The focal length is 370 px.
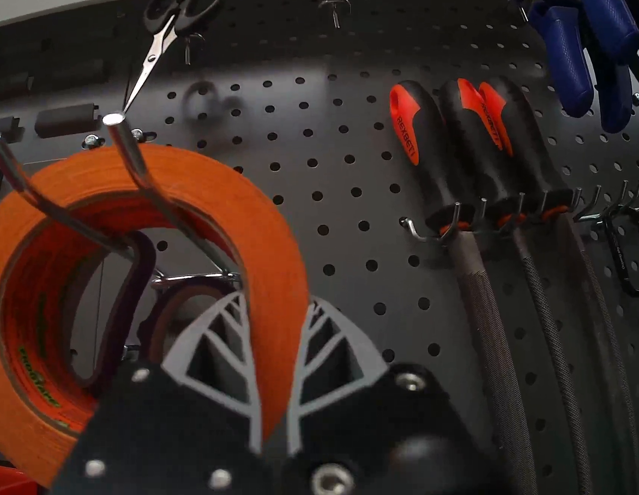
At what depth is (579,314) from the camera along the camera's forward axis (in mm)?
207

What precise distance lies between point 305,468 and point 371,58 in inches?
11.44

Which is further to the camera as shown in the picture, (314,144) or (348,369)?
(314,144)

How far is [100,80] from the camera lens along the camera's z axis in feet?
0.862

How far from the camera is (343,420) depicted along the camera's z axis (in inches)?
2.78

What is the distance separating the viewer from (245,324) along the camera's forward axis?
0.104 metres

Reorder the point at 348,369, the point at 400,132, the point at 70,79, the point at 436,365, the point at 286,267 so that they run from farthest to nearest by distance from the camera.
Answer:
1. the point at 70,79
2. the point at 400,132
3. the point at 436,365
4. the point at 286,267
5. the point at 348,369

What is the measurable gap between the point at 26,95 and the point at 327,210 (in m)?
0.275

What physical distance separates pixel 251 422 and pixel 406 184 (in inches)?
7.70

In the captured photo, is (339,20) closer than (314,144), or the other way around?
(314,144)

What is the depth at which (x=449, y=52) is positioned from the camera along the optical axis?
0.285 meters

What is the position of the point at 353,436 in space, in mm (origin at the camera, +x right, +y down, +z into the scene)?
(6, 34, 67)

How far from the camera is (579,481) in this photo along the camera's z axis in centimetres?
16.4

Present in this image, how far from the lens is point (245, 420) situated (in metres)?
0.075

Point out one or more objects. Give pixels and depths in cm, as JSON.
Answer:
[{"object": "pegboard", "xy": [371, 157], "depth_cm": 24.7}, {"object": "orange roll", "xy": [270, 255], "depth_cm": 11.6}, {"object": "double-pronged hook", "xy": [135, 161], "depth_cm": 8.0}]

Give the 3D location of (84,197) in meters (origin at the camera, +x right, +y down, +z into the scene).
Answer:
(-0.075, -0.015, 0.107)

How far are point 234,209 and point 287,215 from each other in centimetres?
11.5

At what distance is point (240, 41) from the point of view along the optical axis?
283 mm
